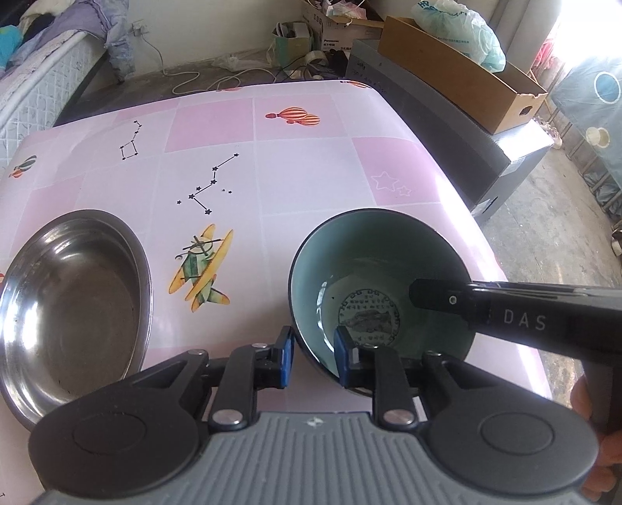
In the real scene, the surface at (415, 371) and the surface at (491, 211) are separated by 90.6 centimetres, point to point.
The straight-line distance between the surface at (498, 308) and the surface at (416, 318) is 7.1 centimetres.
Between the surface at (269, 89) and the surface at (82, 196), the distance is 27.0 centimetres.
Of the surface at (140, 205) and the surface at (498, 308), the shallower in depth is the surface at (498, 308).
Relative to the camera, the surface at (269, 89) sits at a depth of 33.7 centimetres.
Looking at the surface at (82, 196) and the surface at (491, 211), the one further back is the surface at (491, 211).
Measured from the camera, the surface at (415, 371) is 9.1 centimetres away.
